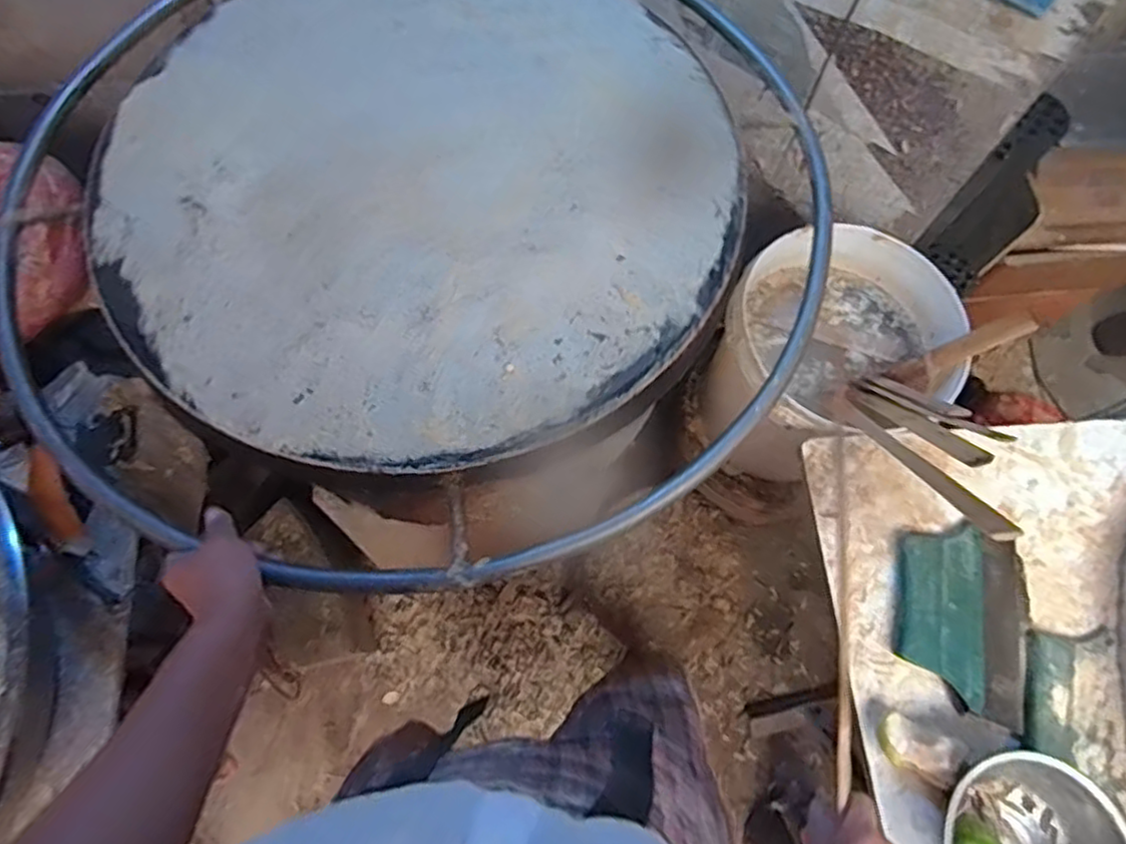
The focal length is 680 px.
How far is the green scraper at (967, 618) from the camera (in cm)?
68.6
